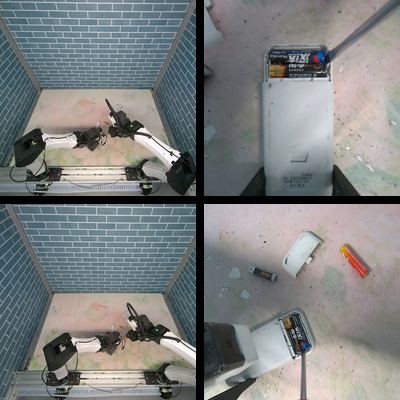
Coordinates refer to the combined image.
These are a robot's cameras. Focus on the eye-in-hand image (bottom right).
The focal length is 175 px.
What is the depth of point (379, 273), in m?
0.21
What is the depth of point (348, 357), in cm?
21.2
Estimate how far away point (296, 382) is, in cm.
22.8
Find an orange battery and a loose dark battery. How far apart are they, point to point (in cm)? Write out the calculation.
Orange battery: pixel (354, 260), depth ≈ 20.4 cm
Loose dark battery: pixel (262, 273), depth ≈ 23.6 cm
Offset in the image plane ≈ 11.4 cm
Depth offset = 23.6 - 20.4 = 3.2 cm
Total distance = √(offset in the image plane² + depth offset²) = √(11.4² + 3.2²) = 11.8 cm
